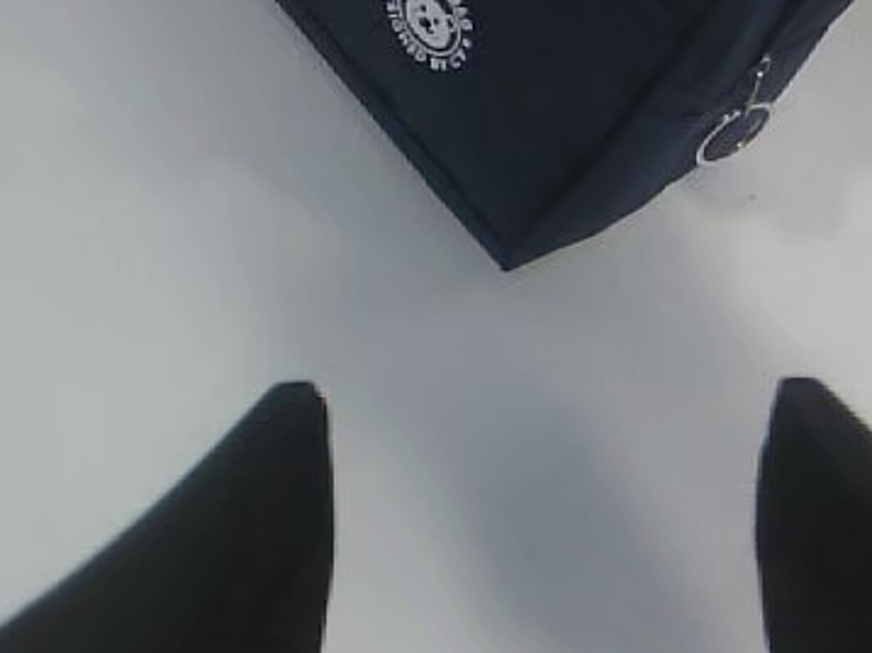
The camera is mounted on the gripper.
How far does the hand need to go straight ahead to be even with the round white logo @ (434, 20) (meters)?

Looks like 0.232 meters.

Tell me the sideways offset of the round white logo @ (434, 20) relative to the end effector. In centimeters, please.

3.0 centimeters to the left to line up with the round white logo @ (434, 20).

